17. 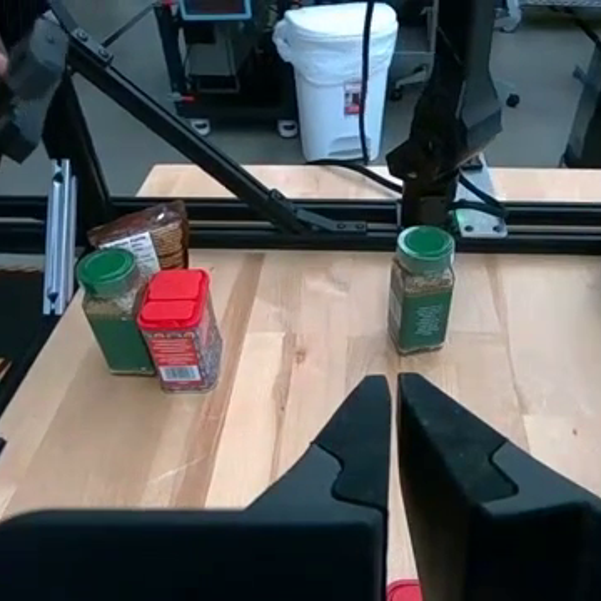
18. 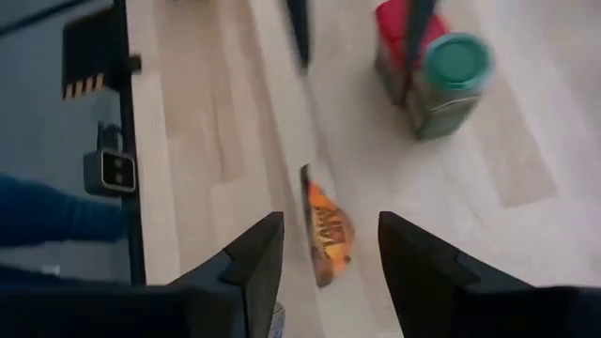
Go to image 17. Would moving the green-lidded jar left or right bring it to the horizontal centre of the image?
left
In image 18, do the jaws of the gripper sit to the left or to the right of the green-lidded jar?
left
